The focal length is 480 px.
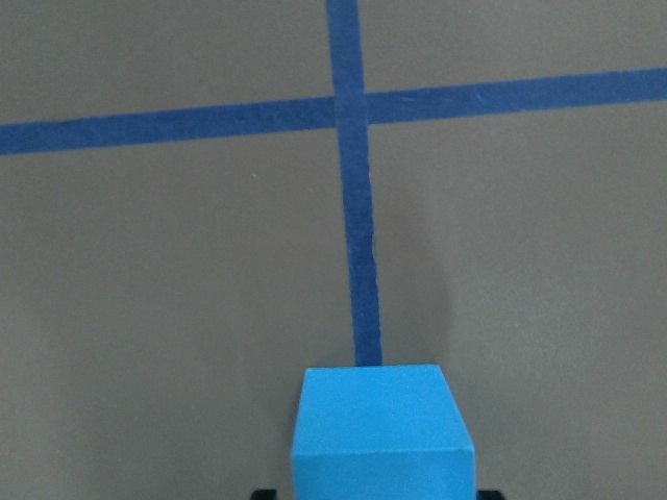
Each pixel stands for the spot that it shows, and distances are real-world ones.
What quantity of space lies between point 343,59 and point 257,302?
8.7 centimetres

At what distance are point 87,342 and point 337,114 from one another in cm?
12.2

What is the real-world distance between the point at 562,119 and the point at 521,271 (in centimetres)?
5.2

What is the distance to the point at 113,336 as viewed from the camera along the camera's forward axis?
0.176 m

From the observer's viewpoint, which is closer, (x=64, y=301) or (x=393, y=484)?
(x=393, y=484)

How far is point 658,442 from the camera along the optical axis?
0.181m

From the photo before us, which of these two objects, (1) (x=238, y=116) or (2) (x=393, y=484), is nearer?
(2) (x=393, y=484)

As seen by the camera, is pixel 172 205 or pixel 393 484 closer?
pixel 393 484

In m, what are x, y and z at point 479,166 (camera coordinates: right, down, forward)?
(0.049, -0.028, 0.161)

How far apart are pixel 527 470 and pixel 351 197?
125 millimetres

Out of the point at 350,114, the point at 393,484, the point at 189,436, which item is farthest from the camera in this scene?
the point at 189,436

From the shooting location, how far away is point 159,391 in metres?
0.180

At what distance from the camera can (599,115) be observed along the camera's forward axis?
15.7 centimetres

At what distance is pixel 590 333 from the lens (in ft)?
0.565

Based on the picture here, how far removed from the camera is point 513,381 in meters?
0.177

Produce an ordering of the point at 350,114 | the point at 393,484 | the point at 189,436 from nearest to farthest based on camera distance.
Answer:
1. the point at 393,484
2. the point at 350,114
3. the point at 189,436

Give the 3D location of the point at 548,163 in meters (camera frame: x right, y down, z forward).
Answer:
(0.072, -0.028, 0.160)

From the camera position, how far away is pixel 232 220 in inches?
6.54

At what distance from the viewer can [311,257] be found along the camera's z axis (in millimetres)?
168

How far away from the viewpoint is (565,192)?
162mm

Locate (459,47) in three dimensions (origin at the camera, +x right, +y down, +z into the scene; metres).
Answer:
(0.040, -0.064, 0.153)

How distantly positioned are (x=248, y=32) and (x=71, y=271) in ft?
0.339

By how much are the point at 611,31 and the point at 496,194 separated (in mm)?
61
